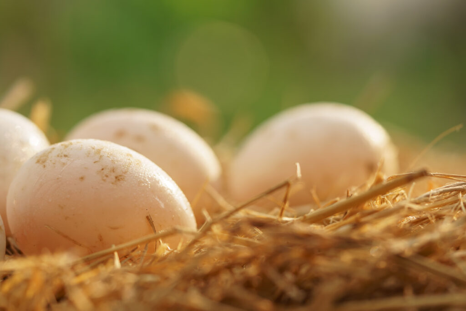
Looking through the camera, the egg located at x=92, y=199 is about 8 in away.
